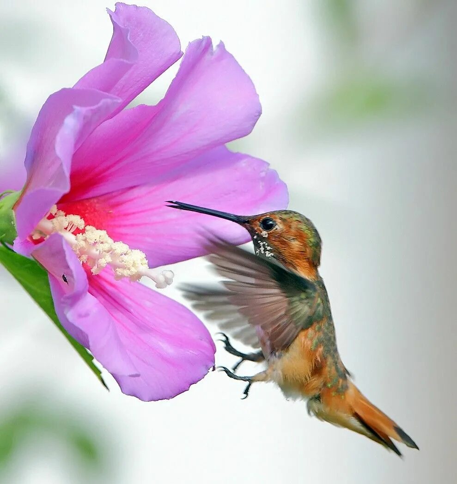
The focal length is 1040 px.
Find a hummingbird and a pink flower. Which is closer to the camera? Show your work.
Hummingbird: pixel (287, 319), depth ≈ 23.1 cm
Pink flower: pixel (130, 192), depth ≈ 20.5 cm
Compare the depths: 20.5 < 23.1
Closer: pink flower
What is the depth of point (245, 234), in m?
0.21
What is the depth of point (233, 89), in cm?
19.6
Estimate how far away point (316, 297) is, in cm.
23.5
